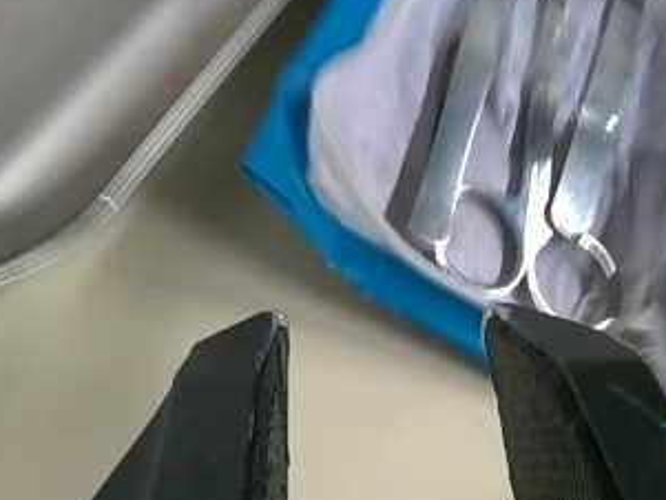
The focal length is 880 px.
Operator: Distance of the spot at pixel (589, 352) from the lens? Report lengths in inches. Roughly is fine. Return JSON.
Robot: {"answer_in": 3}
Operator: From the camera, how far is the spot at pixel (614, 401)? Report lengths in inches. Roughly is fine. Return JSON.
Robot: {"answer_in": 3}
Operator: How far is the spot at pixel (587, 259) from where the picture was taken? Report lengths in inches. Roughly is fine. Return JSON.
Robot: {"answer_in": 7}
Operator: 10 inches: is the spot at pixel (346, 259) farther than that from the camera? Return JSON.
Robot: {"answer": false}
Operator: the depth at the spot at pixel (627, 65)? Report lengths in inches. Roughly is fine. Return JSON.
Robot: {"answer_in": 9}
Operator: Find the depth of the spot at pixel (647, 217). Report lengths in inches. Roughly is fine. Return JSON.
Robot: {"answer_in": 8}
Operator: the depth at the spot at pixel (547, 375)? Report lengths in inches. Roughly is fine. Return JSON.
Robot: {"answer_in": 3}
